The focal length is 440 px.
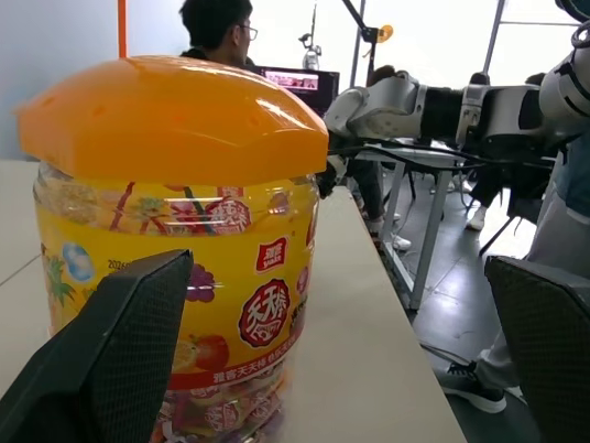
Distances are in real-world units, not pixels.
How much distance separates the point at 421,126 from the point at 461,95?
0.05 metres

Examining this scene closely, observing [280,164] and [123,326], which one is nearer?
[123,326]

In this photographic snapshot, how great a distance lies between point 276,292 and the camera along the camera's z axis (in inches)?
8.03

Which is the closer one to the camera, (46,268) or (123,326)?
(123,326)

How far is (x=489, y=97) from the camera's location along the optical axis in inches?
15.90

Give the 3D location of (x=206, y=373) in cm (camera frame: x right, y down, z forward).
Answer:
(-4.2, 7.1, 20.1)

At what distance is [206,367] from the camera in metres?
0.20

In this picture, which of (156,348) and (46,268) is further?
(46,268)

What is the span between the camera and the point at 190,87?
17.8 centimetres

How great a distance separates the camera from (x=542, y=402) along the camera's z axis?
0.08m

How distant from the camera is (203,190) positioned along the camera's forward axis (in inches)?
6.73

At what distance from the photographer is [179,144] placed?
0.540 feet

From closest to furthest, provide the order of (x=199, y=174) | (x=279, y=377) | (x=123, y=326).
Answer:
(x=123, y=326) < (x=199, y=174) < (x=279, y=377)

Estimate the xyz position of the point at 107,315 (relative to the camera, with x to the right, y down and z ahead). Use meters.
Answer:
(-0.028, 0.014, 0.066)

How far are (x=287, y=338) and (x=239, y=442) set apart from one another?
6.4cm

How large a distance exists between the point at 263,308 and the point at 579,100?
314mm

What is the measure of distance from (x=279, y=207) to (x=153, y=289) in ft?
0.37

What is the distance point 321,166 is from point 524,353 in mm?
134

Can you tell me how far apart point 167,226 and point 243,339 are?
0.07m

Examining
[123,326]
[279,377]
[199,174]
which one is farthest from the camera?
[279,377]

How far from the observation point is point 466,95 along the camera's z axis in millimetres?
412

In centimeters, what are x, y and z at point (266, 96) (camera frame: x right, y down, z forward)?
(-1.3, -5.5, 19.3)

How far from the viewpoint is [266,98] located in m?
0.19
